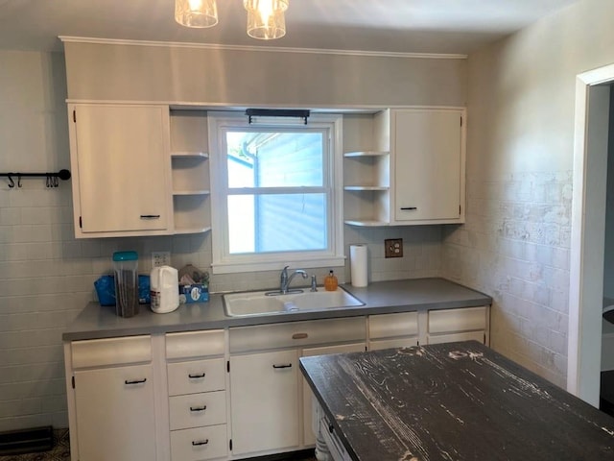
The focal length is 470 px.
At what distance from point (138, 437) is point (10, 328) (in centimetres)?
113

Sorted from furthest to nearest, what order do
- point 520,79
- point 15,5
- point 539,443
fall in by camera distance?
point 520,79, point 15,5, point 539,443

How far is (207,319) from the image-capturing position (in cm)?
253

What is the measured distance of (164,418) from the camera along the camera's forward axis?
2488 mm

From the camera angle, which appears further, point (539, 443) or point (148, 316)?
point (148, 316)

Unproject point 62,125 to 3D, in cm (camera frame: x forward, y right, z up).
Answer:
(286, -147, 63)

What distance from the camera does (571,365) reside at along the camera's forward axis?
2270 mm

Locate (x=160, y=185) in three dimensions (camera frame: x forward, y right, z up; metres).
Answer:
(2.69, -0.83, 0.25)

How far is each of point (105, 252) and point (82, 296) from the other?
12.3 inches

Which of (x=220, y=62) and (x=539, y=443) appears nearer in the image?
(x=539, y=443)

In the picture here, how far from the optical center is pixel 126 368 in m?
2.43

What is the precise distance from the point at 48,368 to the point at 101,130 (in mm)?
1533

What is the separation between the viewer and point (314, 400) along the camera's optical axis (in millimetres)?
1779

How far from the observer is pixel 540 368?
8.17 ft

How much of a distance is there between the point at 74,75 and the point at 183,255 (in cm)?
120

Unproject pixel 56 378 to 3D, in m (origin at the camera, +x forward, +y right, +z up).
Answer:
(2.96, -1.57, -0.93)

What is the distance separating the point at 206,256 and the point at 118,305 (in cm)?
65

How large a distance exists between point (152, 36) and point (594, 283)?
8.32ft

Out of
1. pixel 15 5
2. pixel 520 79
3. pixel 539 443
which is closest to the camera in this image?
pixel 539 443

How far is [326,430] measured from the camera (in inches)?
63.6

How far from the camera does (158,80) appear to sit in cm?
264

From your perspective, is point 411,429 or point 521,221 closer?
point 411,429

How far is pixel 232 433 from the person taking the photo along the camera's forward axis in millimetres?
2582
